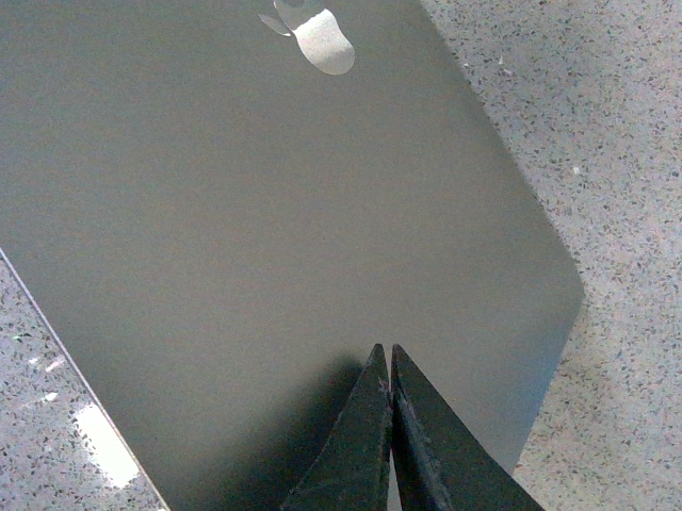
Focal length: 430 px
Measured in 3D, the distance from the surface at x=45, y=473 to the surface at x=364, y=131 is 8.6 inches.
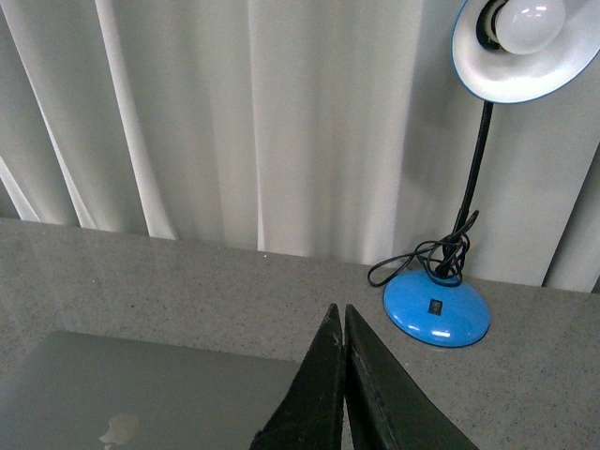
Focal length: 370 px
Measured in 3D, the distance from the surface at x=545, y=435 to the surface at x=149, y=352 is 16.8 inches.
